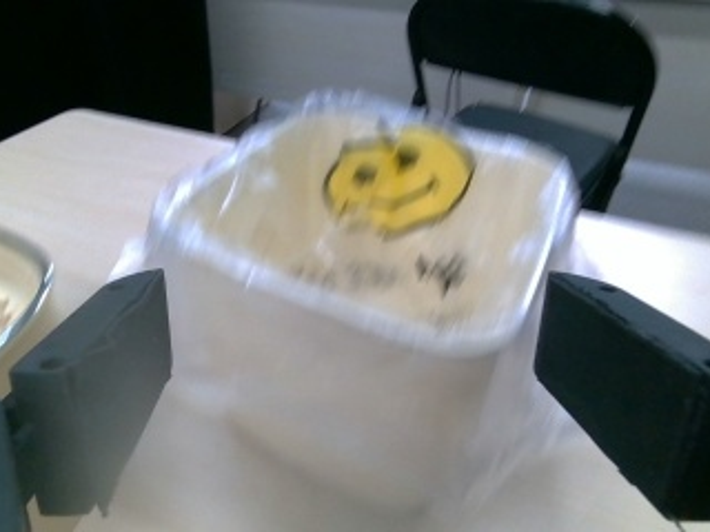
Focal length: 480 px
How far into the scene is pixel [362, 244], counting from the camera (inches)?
The depth is 13.6 in.
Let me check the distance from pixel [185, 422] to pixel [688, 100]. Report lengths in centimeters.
That's roughly 164.0 cm.
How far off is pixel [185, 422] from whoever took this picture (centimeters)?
Estimated at 29.0 cm.
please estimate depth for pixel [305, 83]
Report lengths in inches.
Roughly 70.7 in from the viewpoint.
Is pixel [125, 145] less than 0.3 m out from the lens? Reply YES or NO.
NO
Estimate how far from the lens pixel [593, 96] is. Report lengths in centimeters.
About 88.5 cm from the camera.
